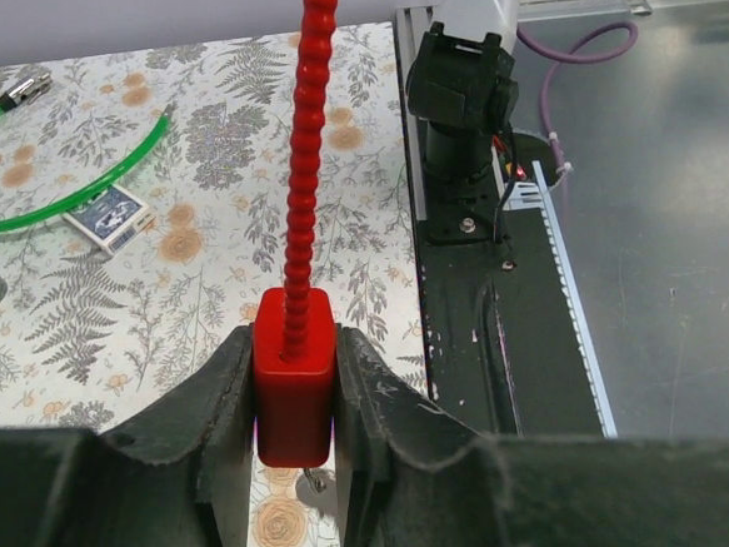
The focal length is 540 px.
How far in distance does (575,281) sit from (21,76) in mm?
791

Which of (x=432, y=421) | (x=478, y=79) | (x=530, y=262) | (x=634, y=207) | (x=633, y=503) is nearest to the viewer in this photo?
(x=633, y=503)

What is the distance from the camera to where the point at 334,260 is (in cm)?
51.4

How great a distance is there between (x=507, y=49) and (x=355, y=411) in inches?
16.54

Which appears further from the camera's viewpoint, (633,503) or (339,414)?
(339,414)

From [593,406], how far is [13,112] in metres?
0.780

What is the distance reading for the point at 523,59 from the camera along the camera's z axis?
2.201ft

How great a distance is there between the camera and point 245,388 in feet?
0.336

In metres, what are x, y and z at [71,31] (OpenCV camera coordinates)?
(-0.432, -0.357, 0.748)

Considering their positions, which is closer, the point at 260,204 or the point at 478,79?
the point at 478,79

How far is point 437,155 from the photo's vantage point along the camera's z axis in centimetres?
52.6

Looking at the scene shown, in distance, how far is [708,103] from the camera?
60.4 cm

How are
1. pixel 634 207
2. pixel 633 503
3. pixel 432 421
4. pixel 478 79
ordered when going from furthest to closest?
pixel 634 207 → pixel 478 79 → pixel 432 421 → pixel 633 503

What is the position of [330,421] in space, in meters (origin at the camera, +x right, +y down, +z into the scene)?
(-0.008, 0.033, 0.119)

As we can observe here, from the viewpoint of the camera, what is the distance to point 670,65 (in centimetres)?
64.5

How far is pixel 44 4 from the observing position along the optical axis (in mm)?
713

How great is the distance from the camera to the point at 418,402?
0.093 m

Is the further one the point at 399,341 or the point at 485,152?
the point at 485,152

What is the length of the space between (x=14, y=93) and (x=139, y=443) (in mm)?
816

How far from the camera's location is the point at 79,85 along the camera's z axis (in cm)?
71.4

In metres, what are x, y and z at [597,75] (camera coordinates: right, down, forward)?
(0.266, -0.228, 0.645)

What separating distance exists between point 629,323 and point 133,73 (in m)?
0.680

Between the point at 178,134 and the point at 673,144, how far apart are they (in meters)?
0.544
